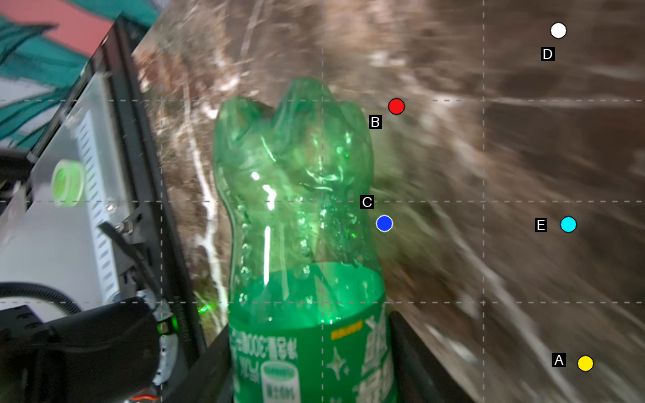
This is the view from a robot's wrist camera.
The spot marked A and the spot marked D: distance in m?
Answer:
Looks like 0.126 metres.
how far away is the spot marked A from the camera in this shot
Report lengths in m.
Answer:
About 0.086 metres.
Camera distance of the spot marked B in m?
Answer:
Its depth is about 0.123 metres.
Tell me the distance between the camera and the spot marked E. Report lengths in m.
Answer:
I'd say 0.091 metres.
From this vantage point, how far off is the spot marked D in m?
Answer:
Roughly 0.096 metres.
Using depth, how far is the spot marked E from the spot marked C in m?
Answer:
Roughly 0.072 metres.
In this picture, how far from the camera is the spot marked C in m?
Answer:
The spot marked C sits about 0.121 metres away.
